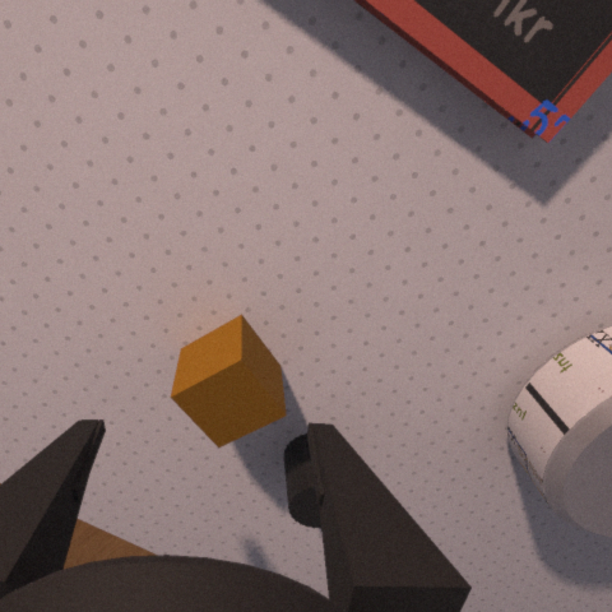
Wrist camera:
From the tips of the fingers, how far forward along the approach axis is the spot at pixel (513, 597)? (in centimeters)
~4.7 centimeters
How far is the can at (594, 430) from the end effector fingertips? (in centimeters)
~12.5 centimeters
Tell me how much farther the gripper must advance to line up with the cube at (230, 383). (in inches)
~0.7 inches
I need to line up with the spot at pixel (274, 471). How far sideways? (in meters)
0.024 meters to the right
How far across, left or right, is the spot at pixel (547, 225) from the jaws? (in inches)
4.3 inches to the right
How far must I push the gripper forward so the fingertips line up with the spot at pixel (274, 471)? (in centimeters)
~4.6 centimeters
